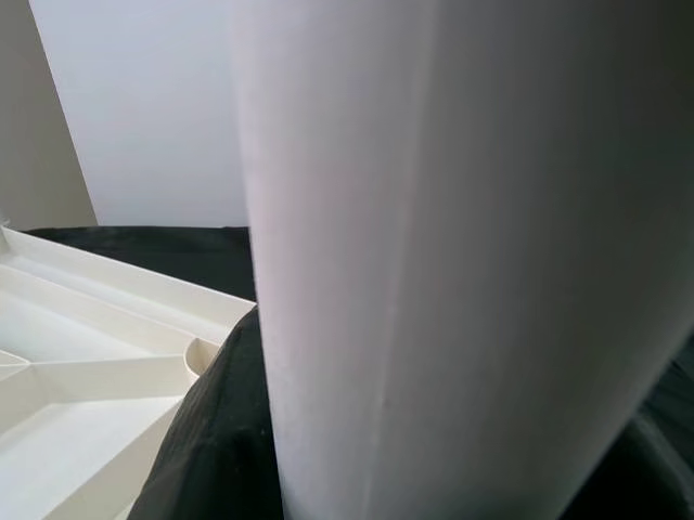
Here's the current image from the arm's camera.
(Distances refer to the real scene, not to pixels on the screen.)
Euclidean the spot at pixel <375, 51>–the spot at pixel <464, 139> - 1.2 cm
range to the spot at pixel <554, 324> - 4.9 cm
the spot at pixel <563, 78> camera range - 3.9 cm
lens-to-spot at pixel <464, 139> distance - 4.2 cm
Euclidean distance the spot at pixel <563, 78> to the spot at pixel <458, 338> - 2.8 cm
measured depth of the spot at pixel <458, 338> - 5.0 cm
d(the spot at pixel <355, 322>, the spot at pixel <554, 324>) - 2.3 cm
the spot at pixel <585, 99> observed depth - 3.9 cm
